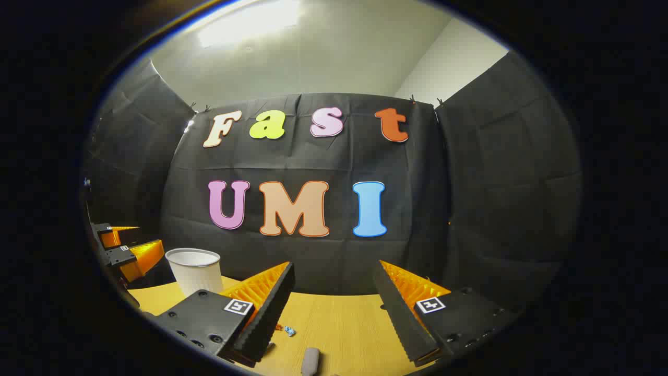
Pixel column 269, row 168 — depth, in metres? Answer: 0.805 m
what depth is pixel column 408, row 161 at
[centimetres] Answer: 79.0 cm
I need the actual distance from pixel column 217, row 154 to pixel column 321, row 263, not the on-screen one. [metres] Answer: 0.917 m
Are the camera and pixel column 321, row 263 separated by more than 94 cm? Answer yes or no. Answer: No
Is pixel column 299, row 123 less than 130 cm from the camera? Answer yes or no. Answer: Yes
